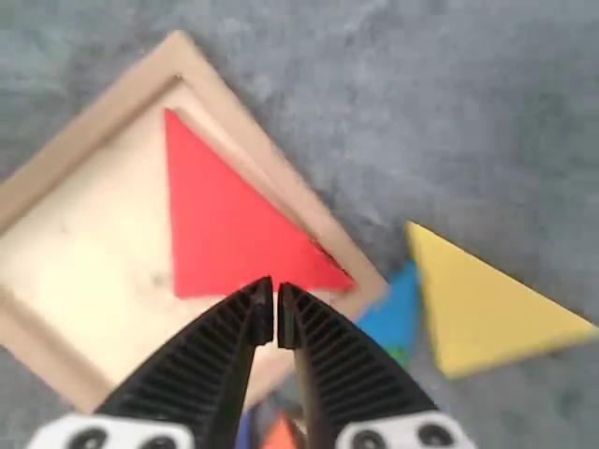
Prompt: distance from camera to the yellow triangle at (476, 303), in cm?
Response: Approximately 17.2 centimeters.

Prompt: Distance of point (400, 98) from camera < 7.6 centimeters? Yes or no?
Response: no

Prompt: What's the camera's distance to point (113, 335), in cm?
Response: 16.7 centimeters or so.

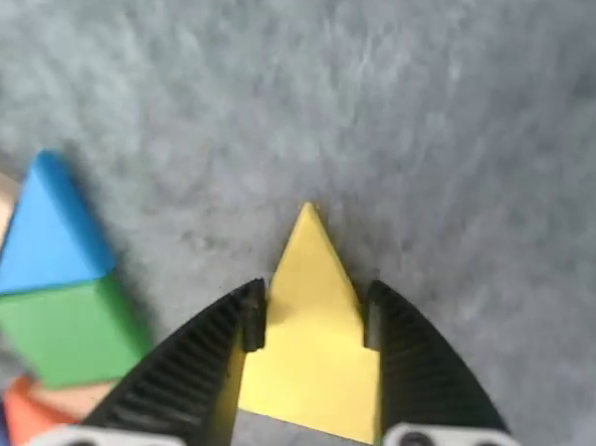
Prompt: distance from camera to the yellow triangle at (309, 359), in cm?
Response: Approximately 12.8 centimeters.

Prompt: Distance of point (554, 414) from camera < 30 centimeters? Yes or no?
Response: yes

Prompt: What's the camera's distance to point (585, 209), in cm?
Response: 11.0 centimeters or so.

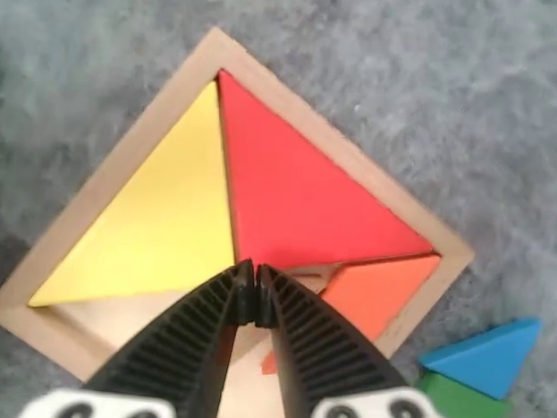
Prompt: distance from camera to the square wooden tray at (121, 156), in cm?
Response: Approximately 13.3 centimeters.

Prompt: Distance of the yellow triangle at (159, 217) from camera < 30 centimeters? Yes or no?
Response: yes

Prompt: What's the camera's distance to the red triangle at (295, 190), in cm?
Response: 13.8 centimeters or so.

